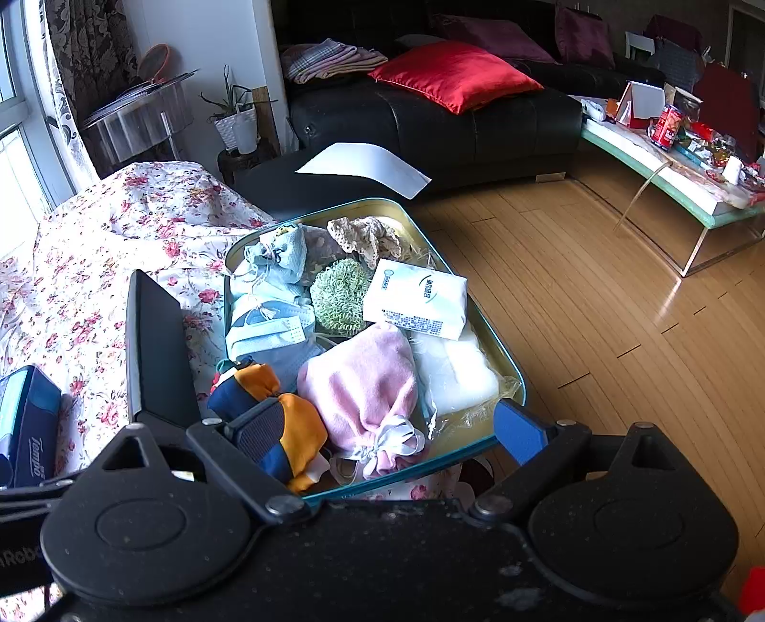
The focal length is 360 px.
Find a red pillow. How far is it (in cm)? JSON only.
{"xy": [455, 74], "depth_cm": 86.0}
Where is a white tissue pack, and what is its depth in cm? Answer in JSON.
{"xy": [418, 299], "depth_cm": 25.3}
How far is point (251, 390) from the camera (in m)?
0.200
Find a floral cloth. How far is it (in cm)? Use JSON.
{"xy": [166, 219], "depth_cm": 43.5}
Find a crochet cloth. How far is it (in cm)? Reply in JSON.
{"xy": [367, 236], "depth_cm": 31.5}
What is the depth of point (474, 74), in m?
0.858
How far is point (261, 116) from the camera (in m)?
0.985
